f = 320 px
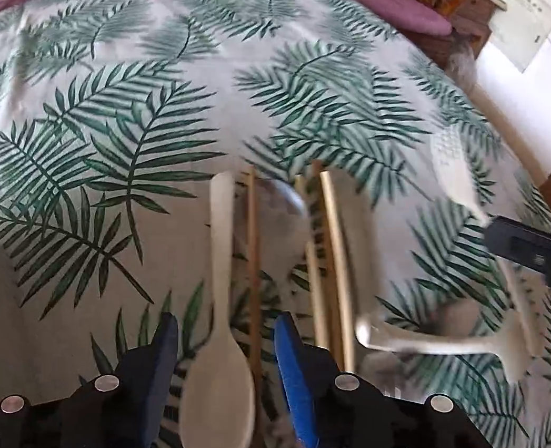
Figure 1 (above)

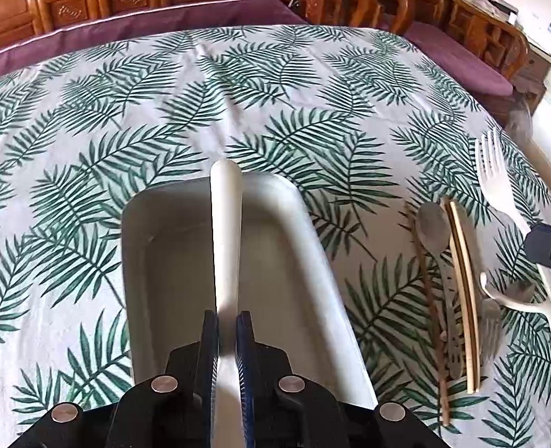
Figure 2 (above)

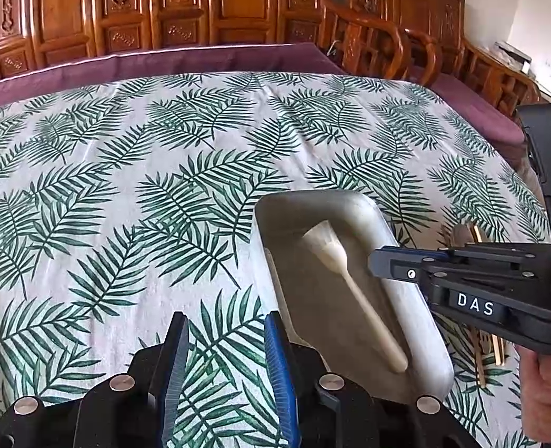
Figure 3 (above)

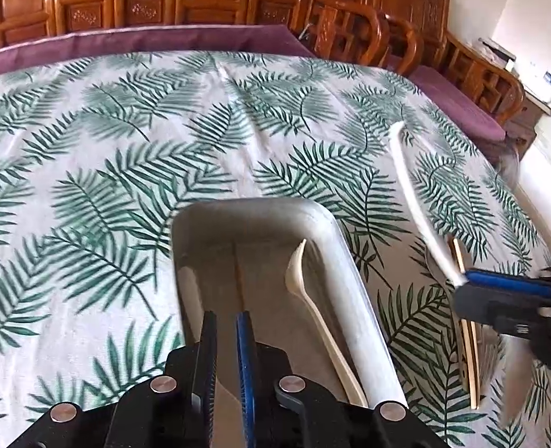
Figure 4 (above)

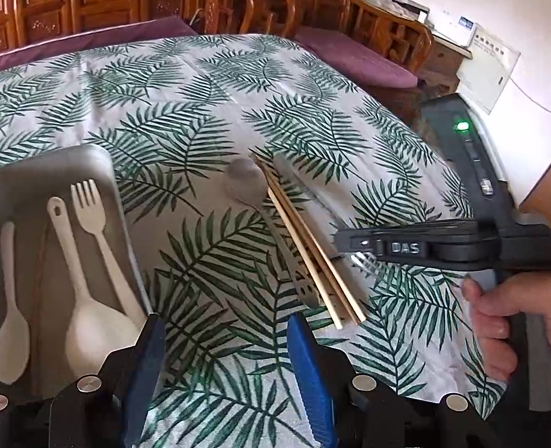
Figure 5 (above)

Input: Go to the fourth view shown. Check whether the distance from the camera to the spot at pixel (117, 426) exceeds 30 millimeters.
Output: yes
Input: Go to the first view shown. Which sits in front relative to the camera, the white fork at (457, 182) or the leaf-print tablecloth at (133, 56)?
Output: the white fork
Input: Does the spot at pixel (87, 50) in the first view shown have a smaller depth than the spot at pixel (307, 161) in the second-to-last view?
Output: yes
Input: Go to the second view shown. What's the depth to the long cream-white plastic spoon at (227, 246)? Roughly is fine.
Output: about 127 millimeters
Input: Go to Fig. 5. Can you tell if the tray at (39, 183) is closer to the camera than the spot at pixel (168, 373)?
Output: no
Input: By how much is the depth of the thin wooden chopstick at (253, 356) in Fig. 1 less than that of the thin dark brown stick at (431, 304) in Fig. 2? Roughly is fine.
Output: 104 millimeters
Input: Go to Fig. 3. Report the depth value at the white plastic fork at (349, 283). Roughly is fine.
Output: about 297 millimeters
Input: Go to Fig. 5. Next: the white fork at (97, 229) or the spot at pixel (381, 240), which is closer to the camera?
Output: the spot at pixel (381, 240)
